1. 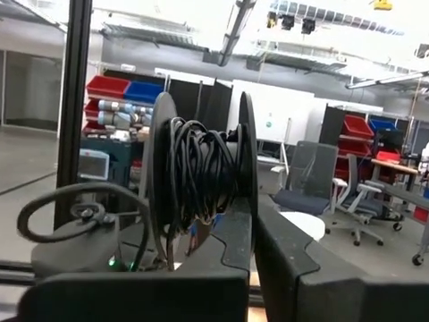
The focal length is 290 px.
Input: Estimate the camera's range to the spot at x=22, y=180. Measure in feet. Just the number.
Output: 11.8
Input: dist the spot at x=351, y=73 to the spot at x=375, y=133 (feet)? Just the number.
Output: 5.0
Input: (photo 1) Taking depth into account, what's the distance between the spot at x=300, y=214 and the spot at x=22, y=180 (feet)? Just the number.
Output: 11.0
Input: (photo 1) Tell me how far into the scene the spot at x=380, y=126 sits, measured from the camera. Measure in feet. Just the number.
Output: 14.9
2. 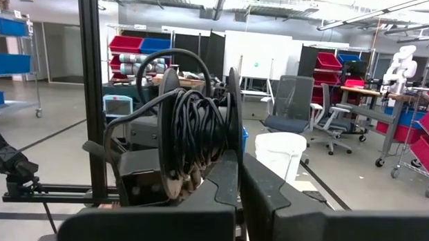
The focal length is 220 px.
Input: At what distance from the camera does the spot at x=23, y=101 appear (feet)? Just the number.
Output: 12.5
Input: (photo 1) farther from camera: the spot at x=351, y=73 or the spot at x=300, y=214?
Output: spot at x=351, y=73
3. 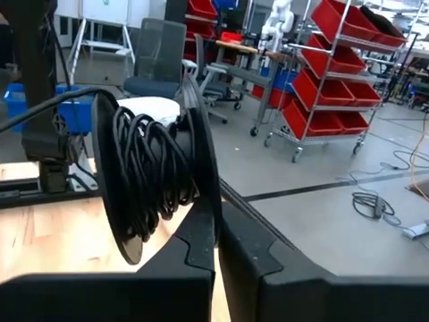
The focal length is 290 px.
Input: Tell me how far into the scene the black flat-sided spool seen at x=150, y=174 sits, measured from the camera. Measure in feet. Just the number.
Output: 0.4
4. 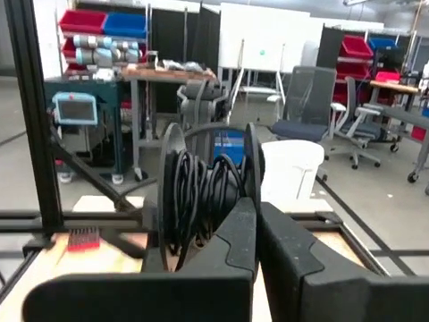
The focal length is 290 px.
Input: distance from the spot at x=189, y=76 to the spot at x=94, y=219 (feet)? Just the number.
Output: 5.8
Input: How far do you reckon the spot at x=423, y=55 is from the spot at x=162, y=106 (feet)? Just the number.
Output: 13.6
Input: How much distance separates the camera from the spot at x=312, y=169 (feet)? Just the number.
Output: 6.1
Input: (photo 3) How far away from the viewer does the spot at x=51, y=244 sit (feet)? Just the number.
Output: 1.5
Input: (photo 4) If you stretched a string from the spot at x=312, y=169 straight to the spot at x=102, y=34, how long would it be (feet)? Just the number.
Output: 9.7
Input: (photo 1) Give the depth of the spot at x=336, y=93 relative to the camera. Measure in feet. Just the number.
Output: 17.9
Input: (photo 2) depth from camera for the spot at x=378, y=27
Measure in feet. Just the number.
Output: 16.2
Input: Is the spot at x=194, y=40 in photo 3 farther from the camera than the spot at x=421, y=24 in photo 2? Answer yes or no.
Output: No
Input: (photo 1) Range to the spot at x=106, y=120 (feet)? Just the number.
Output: 8.1
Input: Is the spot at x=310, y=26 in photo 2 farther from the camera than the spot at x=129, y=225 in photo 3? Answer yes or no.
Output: Yes
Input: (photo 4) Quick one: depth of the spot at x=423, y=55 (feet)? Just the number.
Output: 14.4
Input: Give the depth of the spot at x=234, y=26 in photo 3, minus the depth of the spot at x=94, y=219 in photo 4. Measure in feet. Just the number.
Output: 12.1
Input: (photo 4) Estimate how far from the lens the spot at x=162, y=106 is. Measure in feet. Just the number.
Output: 11.4
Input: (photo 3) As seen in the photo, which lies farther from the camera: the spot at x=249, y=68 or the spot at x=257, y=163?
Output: spot at x=249, y=68
